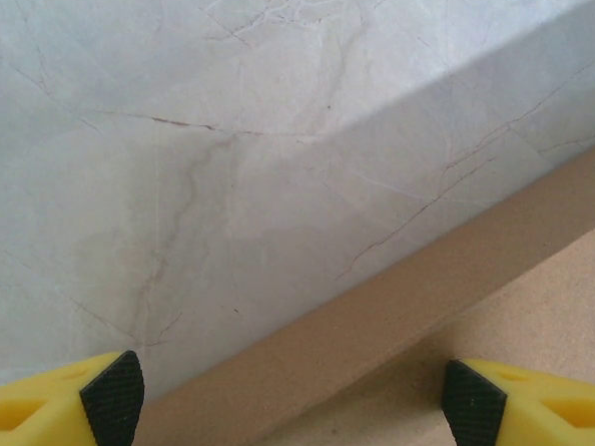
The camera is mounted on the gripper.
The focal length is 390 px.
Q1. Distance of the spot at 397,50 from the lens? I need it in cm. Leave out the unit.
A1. 12.8

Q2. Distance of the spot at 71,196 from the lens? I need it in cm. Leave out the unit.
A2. 10.9

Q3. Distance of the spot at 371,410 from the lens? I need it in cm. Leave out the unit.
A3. 8.8

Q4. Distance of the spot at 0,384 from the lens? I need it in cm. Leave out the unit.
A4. 11.2

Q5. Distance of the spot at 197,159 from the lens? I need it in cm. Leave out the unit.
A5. 11.7

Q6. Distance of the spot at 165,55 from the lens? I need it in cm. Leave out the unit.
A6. 11.0

